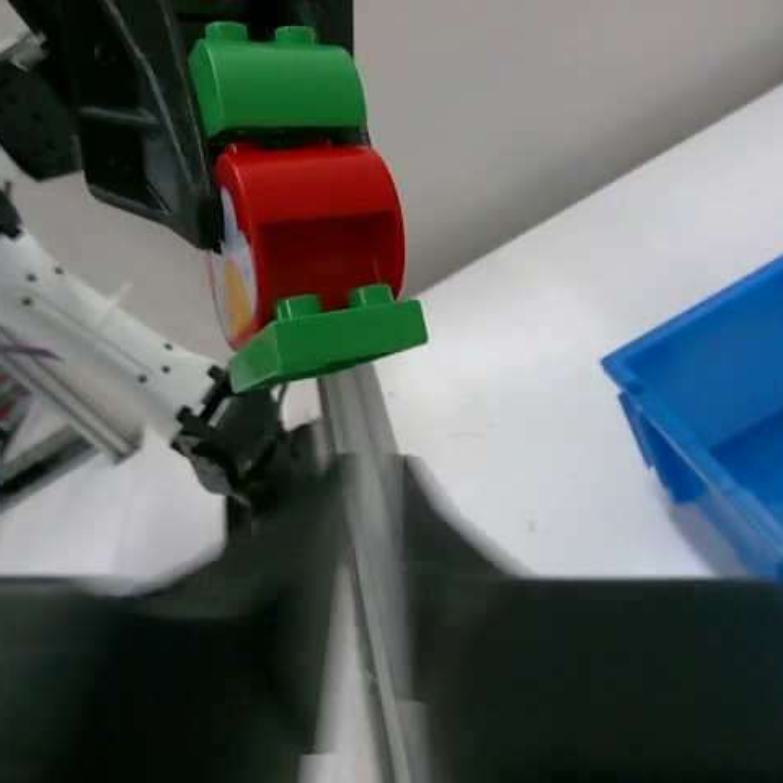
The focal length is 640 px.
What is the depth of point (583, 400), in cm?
53.1
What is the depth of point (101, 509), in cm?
80.1
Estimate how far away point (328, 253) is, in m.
0.130
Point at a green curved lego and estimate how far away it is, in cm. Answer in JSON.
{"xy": [286, 82], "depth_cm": 13.4}
